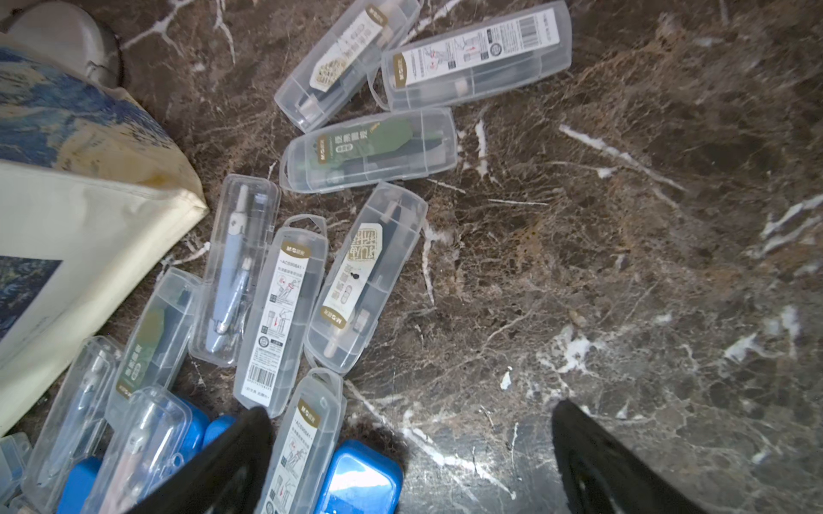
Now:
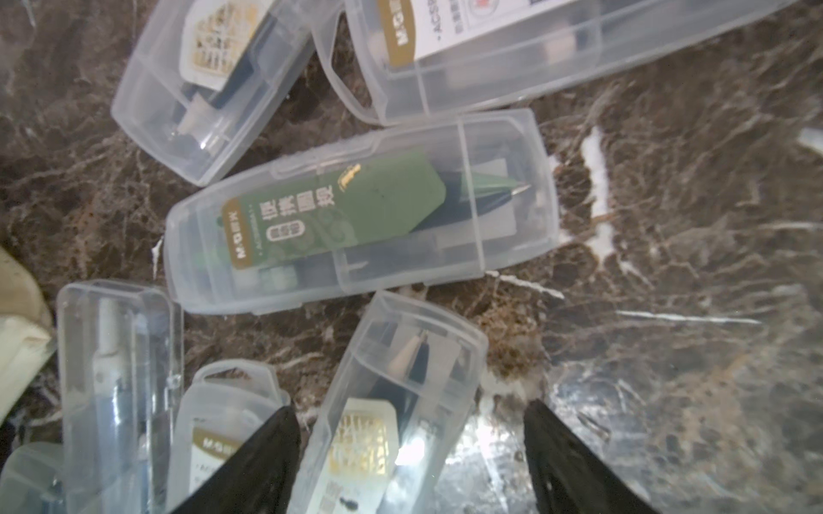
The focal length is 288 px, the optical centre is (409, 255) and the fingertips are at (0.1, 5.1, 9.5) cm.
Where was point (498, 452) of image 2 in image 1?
[431, 271]
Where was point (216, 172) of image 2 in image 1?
[314, 127]
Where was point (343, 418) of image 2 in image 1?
[358, 232]
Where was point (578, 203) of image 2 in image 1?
[473, 151]
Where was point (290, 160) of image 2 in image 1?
[350, 121]
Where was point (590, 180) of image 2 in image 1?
[478, 141]
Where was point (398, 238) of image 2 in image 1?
[391, 154]
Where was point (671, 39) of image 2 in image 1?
[503, 85]
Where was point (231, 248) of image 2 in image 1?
[318, 155]
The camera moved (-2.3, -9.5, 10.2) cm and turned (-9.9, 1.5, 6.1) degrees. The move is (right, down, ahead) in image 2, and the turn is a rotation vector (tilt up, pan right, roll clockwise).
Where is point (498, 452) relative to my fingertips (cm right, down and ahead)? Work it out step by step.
Match in image 1: (431, 271)
Lens distortion: small
Corrected for the turn = (431, 271) rotated by (9.9, -1.5, -6.1) degrees = (422, 219)
Shift in y = 219 − 452 = -233 px
Pixels from centre = 219 − 255 = -36 px
Depth = (focal length × move down − pixels from centre × move ahead) ÷ shift = (288 × (-9.5) − (-36) × 10.2) ÷ (-233) = (-2736 − (-367.2)) ÷ (-233) = -2368.8 ÷ (-233) = 10.2 cm
Right of the camera ≈ 3.1 cm
Down from the camera ≈ 6.5 cm
From the fingertips = (right, down, depth) − fingertips = (3.1, 6.5, 10.2) − (0.1, 5.1, 9.5) = (3.0, 1.4, 0.7) cm
Between the fingers? maybe
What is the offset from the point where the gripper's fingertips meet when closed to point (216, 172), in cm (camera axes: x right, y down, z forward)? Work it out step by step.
Match in image 1: (314, 127)
Lens distortion: small, but non-square pixels can throw off triangulation
Depth by eye ≈ 10.3 cm
Right of the camera ≈ -6.9 cm
Down from the camera ≈ -2.8 cm
From the fingertips = (right, down, depth) − fingertips = (-6.9, -2.8, 10.3) − (0.1, 5.1, 9.5) = (-7.0, -7.9, 0.8) cm
Between the fingers? no
